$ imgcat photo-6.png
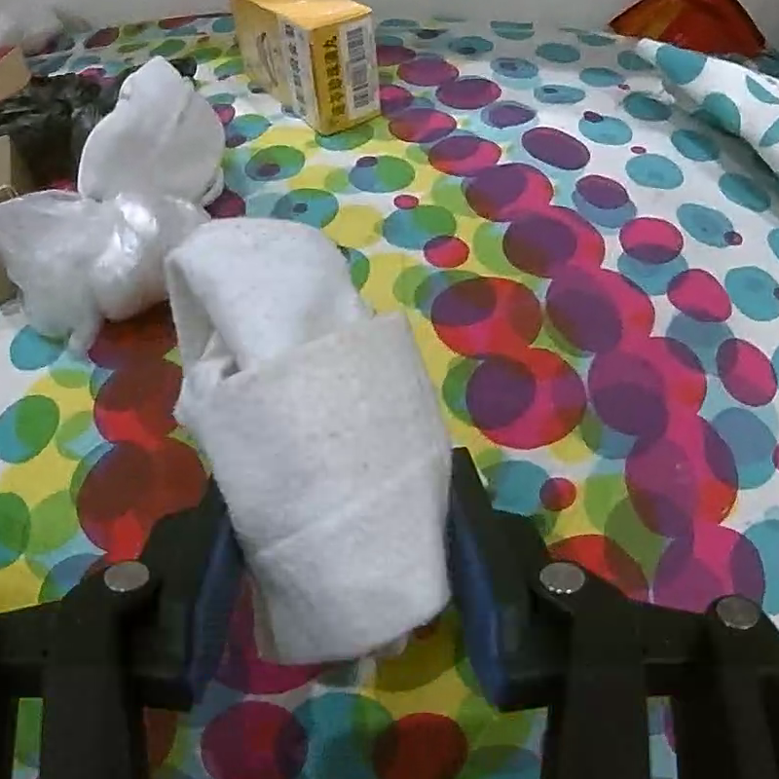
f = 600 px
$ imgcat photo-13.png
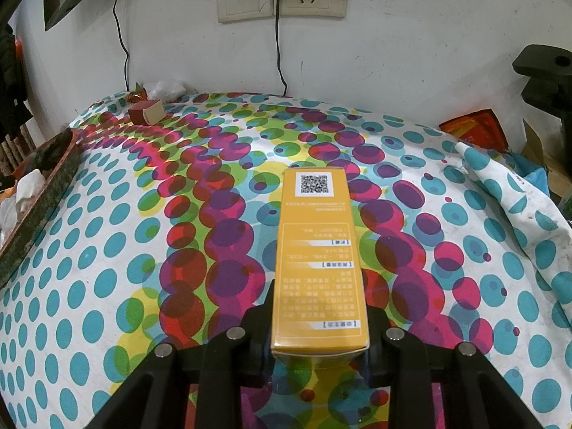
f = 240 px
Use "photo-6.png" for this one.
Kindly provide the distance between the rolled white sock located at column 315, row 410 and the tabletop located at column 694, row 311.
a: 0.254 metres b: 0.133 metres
b: 0.133 metres
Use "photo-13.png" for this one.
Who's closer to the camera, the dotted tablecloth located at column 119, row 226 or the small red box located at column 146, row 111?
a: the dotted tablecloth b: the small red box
a: the dotted tablecloth
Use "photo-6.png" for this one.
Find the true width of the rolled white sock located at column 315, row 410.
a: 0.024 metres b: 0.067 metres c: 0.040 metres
c: 0.040 metres
